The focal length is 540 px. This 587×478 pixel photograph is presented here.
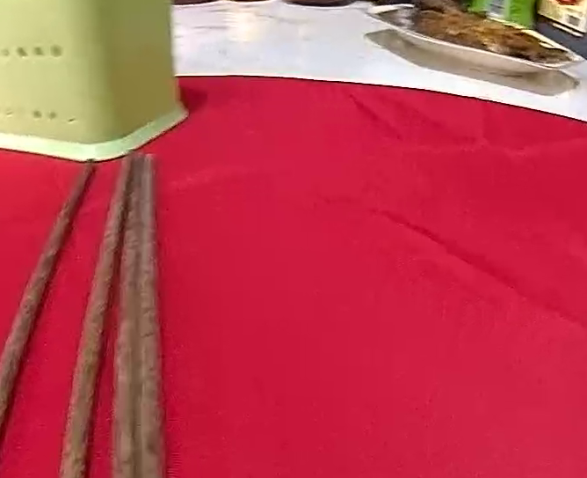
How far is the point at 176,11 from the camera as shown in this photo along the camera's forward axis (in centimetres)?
66.4

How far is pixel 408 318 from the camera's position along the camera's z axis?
19.1 cm

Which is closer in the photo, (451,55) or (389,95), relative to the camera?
(389,95)

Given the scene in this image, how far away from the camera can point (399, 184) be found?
270mm

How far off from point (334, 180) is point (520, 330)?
120mm

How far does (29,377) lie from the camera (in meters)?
0.163

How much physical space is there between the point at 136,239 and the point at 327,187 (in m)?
0.096

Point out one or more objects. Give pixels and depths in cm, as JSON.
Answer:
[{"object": "food plate", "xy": [479, 41], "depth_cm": 48.3}]

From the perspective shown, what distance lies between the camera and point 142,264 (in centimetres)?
20.6

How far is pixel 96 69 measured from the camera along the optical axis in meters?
0.265

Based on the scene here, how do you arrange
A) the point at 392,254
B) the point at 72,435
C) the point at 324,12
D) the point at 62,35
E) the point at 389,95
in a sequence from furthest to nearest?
the point at 324,12, the point at 389,95, the point at 62,35, the point at 392,254, the point at 72,435

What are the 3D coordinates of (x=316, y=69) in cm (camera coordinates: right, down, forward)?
(2.0, -14.4, 44.0)

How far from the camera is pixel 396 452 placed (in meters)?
0.146

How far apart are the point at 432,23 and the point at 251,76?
0.708 ft

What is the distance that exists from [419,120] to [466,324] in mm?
189

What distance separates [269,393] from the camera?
6.36 inches

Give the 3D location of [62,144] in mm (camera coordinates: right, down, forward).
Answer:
(-130, -61, 293)

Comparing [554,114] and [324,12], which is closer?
[554,114]
